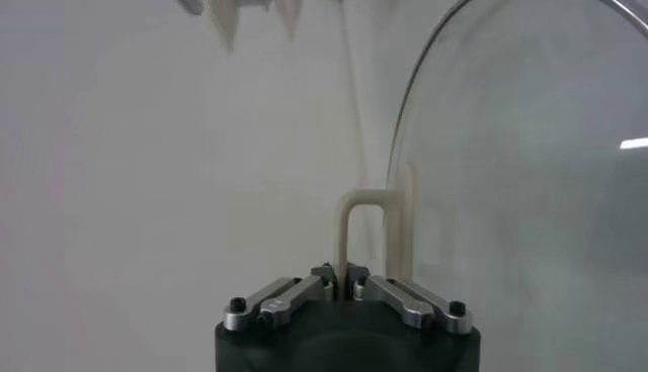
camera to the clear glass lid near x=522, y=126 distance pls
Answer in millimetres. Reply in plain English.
Around 208 mm.
